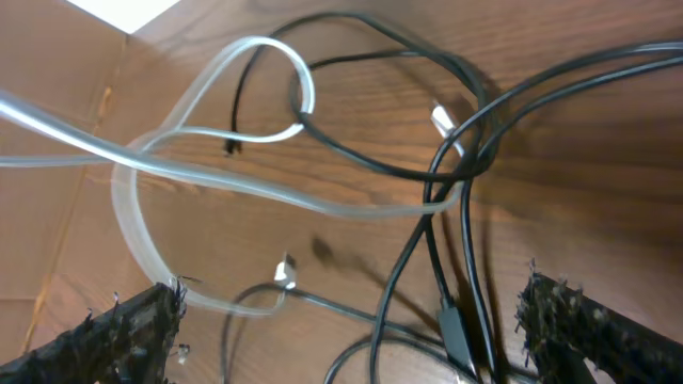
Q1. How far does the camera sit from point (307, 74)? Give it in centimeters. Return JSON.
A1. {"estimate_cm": 32.5}

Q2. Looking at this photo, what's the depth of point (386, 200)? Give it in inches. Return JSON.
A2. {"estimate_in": 9.4}

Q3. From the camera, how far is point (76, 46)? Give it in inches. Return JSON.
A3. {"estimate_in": 28.5}

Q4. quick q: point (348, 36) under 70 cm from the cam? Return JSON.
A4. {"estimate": true}

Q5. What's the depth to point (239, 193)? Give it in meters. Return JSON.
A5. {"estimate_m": 0.352}

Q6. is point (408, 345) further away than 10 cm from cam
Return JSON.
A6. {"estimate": true}

